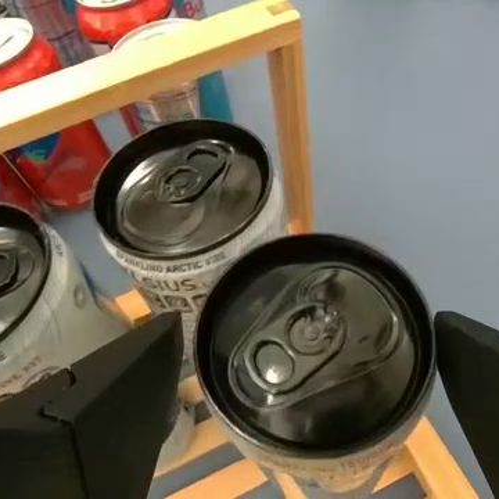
The raised frame bar located at 68,90 — how much sideways and how much up or down to line up?
7.6 centimeters to the left, 5.6 centimeters up
Approach-axis distance from fingertips to the raised frame bar located at 68,90, please.
approximately 6.1 centimeters
